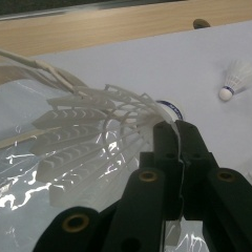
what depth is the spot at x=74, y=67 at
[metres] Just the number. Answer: 0.419
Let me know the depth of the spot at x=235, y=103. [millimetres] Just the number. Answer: 457
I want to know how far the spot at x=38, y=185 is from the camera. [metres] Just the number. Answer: 0.350
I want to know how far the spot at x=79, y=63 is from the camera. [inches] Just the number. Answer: 16.7
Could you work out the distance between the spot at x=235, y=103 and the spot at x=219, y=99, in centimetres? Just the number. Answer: 4.0
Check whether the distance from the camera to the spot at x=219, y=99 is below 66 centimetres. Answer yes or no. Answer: yes
